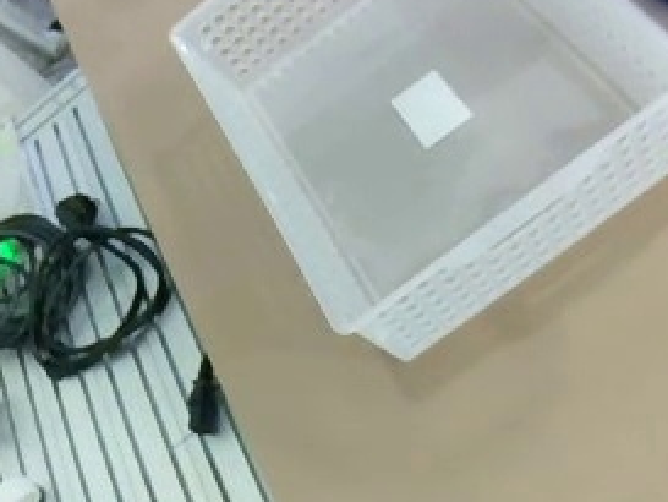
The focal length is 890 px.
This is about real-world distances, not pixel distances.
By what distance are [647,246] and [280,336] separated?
0.220 m

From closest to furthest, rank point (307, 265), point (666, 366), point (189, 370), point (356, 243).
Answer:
point (666, 366)
point (307, 265)
point (356, 243)
point (189, 370)

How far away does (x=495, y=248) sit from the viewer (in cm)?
43.1

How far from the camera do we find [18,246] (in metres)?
0.873

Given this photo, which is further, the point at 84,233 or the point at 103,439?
the point at 84,233

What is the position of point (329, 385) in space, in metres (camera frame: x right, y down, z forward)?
(-0.002, 0.076, 0.501)

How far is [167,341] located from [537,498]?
1.382 ft

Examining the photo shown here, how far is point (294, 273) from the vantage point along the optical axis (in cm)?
54.9

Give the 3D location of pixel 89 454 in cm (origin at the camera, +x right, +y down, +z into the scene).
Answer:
(-21.1, 17.5, 73.8)

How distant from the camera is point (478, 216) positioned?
1.659 feet

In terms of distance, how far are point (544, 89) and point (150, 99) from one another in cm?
32.3

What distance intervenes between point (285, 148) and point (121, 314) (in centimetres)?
28.4

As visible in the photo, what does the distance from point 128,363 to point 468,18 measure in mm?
416

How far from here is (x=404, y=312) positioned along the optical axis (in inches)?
17.04

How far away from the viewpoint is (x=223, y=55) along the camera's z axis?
0.617 metres

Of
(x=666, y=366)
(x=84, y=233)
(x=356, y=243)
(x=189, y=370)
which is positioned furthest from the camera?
(x=84, y=233)

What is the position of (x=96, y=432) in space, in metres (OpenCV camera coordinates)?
(-0.206, 0.157, 0.746)

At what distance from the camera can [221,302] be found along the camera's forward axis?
1.852ft

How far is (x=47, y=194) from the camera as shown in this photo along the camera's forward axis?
92.3 cm

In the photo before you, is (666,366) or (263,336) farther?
(263,336)

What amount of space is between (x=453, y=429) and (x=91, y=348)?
16.66 inches

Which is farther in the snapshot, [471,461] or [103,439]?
[103,439]

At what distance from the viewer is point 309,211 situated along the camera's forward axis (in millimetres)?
539
